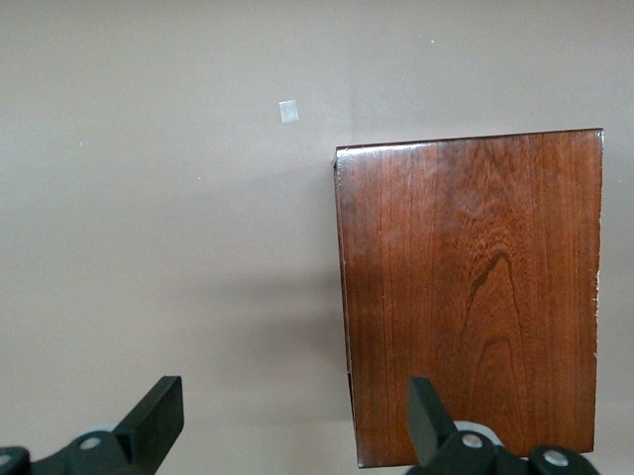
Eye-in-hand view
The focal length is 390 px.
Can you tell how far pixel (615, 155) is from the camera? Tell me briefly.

The picture puts pixel (615, 155) at a depth of 569mm.

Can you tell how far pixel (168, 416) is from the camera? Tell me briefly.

The picture puts pixel (168, 416) at a depth of 138mm.

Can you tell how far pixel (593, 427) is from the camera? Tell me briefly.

The picture puts pixel (593, 427) at a depth of 408mm.

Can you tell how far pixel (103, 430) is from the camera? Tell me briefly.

The picture puts pixel (103, 430) at a depth of 112mm.

